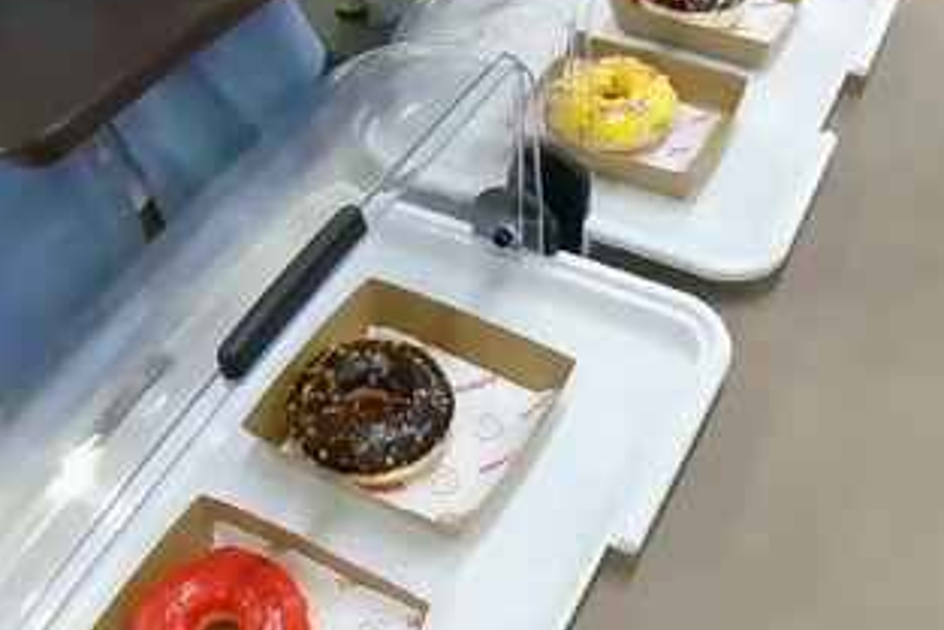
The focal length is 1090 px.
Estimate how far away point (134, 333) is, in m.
0.420
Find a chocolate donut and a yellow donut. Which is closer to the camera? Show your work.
Chocolate donut: at (372, 408), depth ≈ 58.6 cm
Yellow donut: at (613, 103), depth ≈ 74.2 cm
Compare the depths: 58.6 < 74.2
Closer to the camera: chocolate donut
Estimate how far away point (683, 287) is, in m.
0.693
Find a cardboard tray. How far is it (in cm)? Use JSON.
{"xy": [734, 46], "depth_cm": 83.0}
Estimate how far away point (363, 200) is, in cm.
45.6
